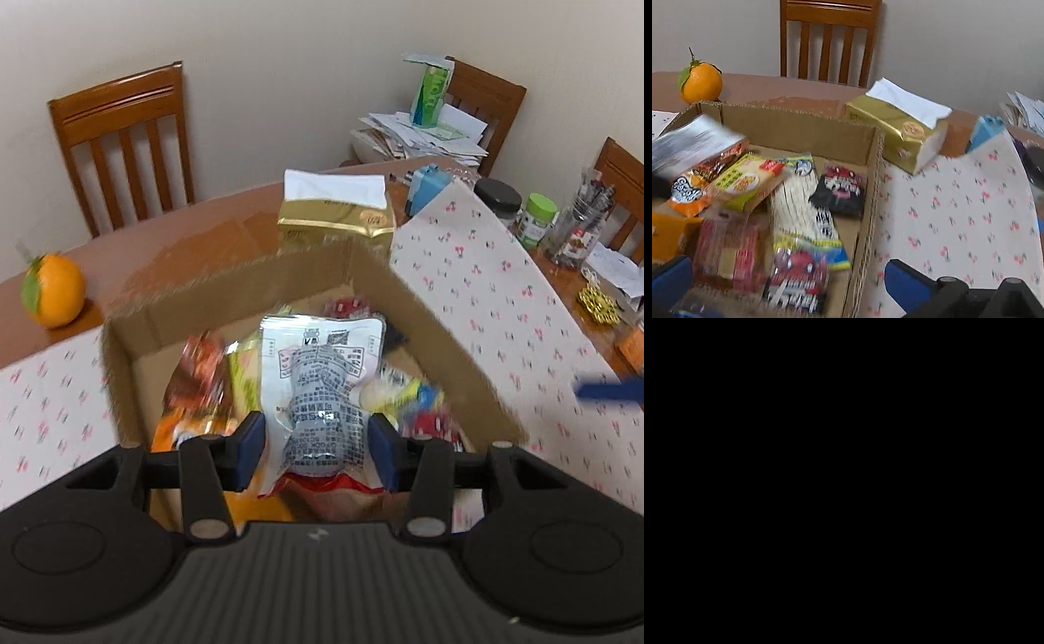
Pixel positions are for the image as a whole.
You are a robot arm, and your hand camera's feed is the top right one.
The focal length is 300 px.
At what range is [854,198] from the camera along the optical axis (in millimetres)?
319

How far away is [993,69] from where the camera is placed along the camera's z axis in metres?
1.139

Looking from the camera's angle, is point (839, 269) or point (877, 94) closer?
point (839, 269)

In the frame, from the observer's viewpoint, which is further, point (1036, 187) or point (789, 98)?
point (789, 98)

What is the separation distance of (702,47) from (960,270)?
1383 millimetres

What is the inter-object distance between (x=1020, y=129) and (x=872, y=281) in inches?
20.97

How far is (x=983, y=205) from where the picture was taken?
0.391 metres

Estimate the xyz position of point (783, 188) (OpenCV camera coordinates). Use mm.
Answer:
(-72, 33, 329)

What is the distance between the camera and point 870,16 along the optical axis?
1.033m

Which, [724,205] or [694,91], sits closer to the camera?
[724,205]

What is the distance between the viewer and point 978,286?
29.3 cm

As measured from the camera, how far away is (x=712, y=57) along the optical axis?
49.43 inches

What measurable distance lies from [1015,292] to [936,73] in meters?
1.237

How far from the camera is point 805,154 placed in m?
0.399

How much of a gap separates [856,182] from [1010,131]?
43.6cm

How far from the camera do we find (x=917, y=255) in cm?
31.6

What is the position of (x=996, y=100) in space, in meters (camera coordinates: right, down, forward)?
(0.678, -0.272, 1.221)
